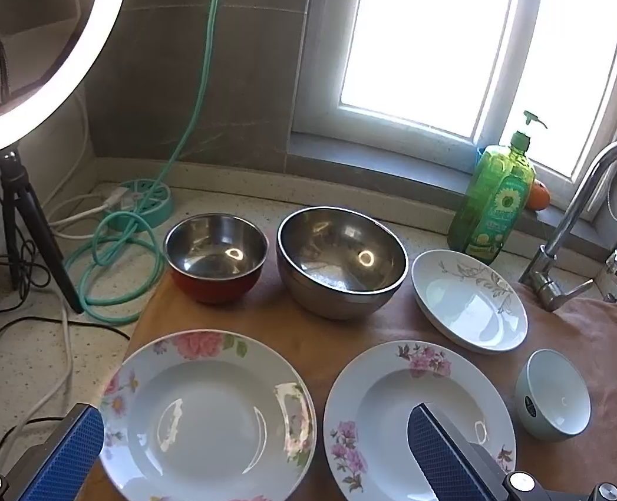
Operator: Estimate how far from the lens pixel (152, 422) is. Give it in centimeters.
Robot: 25.4 centimeters
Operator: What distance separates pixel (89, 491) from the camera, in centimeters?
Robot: 19.6 centimeters
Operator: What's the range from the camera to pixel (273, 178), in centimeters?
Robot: 59.2 centimeters
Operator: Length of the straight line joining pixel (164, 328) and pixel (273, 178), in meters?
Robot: 0.337 meters
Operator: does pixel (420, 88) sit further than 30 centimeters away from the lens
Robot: yes
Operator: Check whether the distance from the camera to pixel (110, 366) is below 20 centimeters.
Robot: no
